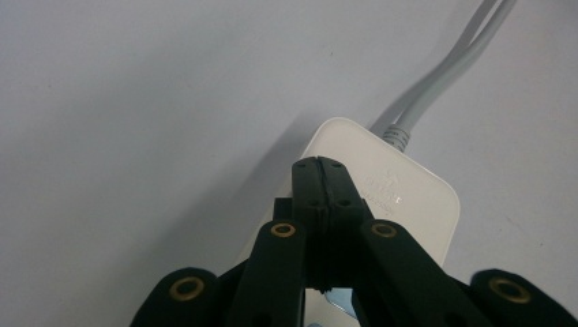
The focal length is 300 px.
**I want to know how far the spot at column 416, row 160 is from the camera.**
It's 15.9cm away.

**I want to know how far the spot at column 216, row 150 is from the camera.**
It's 13.9cm away.

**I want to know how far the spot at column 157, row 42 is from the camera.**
It's 14.6cm away.

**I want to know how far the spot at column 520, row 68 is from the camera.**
It's 19.3cm away.

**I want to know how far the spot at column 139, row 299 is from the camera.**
It's 11.8cm away.

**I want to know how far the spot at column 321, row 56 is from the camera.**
It's 16.4cm away.

